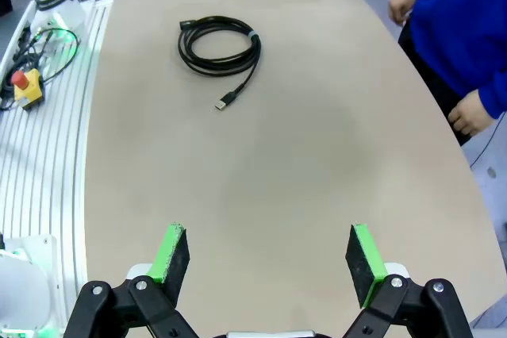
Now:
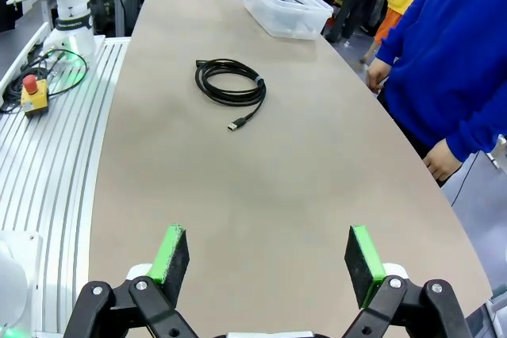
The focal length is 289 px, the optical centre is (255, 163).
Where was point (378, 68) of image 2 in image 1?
[401, 0]
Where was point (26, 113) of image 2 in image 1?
[24, 107]
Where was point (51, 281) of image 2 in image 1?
[69, 278]
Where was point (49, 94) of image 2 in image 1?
[43, 80]
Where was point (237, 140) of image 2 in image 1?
[228, 119]
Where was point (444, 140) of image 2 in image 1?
[476, 91]
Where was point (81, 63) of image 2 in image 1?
[72, 36]
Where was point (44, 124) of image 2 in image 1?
[43, 113]
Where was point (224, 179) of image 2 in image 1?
[212, 175]
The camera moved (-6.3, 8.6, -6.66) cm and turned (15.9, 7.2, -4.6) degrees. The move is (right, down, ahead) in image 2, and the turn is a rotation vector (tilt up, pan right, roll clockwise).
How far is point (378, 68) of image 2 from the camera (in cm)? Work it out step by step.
Match in image 1: (401, 0)
Lens distortion: too large to triangulate
Estimated depth: about 88.0 cm
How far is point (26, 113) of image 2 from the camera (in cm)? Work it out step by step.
Match in image 1: (24, 107)
Lens distortion: too large to triangulate
Estimated depth: about 58.6 cm
